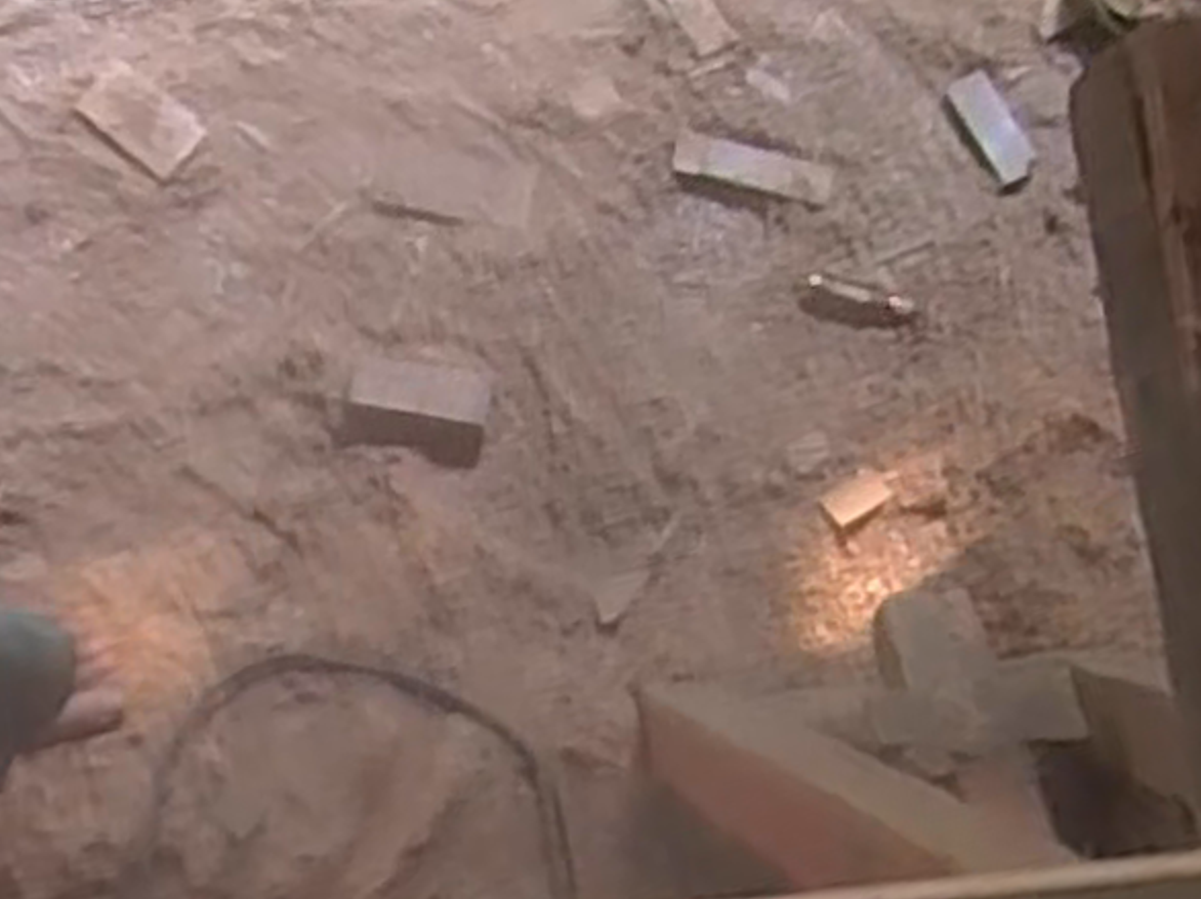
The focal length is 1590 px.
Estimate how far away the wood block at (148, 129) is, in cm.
132.5
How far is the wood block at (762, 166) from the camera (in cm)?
128.0
